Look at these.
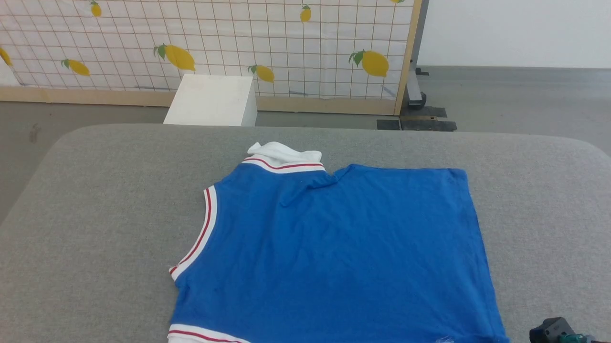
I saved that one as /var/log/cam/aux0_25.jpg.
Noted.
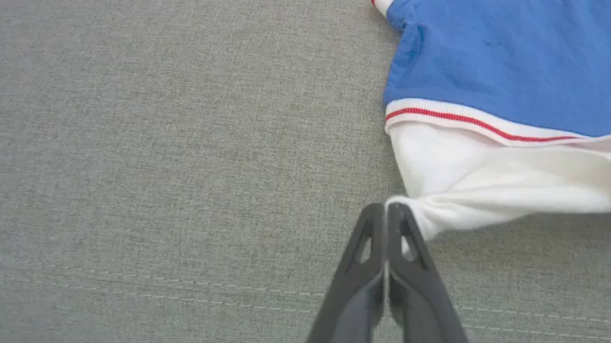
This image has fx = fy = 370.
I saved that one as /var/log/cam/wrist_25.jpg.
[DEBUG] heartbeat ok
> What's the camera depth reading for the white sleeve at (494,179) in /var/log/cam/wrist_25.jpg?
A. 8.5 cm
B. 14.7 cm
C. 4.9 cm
B
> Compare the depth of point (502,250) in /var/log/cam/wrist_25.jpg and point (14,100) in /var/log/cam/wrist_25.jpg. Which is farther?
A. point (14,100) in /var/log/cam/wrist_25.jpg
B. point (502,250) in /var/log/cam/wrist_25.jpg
A
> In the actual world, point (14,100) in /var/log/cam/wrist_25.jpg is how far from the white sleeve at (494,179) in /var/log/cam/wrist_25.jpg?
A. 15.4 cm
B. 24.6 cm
B
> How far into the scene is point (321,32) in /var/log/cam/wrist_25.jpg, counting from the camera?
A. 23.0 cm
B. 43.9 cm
A
